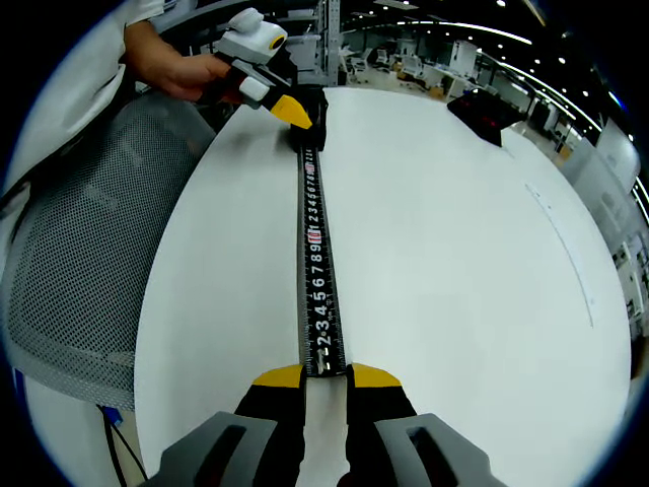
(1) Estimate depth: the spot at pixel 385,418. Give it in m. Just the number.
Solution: 0.060
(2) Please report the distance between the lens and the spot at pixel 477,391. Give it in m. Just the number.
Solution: 0.109
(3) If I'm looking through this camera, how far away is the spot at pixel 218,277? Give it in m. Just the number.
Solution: 0.157
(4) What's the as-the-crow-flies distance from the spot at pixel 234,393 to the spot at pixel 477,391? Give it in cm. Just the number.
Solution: 17.6
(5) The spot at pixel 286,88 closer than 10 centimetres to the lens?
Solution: no
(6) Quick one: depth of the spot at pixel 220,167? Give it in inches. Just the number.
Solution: 9.9
